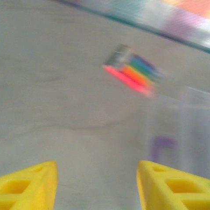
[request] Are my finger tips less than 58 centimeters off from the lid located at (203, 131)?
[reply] Yep
